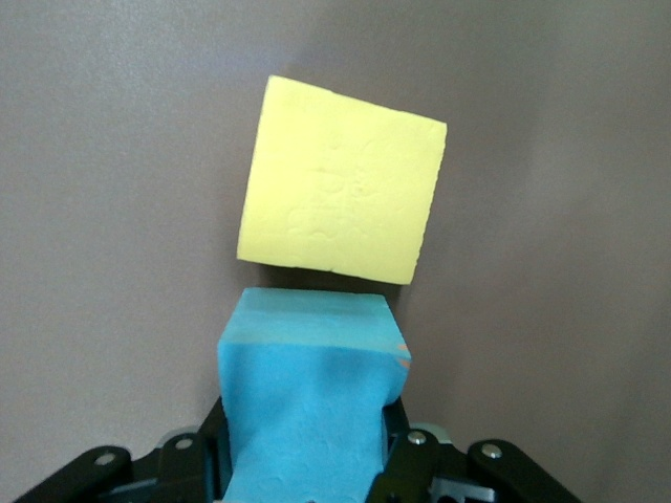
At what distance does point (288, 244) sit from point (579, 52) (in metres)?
0.18

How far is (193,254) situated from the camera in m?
0.19

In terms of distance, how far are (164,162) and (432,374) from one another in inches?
6.91

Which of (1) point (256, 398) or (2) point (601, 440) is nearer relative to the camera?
(1) point (256, 398)

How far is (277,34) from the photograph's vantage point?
0.17 metres

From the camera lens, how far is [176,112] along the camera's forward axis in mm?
172

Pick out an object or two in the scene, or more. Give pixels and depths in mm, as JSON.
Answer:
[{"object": "yellow block", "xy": [341, 180], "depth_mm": 133}, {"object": "light blue block", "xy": [309, 403], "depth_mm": 128}]

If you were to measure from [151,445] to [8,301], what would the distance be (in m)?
0.10

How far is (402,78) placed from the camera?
0.19m

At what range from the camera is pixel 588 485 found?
0.27 metres

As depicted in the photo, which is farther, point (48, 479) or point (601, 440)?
point (601, 440)

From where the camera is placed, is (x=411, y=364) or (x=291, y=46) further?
(x=411, y=364)

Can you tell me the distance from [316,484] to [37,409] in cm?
14.8

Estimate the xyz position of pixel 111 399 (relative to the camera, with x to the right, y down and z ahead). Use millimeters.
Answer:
(-111, 72, 197)

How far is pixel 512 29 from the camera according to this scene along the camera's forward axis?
19.0cm

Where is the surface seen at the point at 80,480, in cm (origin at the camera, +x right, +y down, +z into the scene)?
(-6.2, 5.5, 9.7)

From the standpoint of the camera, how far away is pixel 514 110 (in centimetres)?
20.0

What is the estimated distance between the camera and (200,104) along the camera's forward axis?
0.17 metres
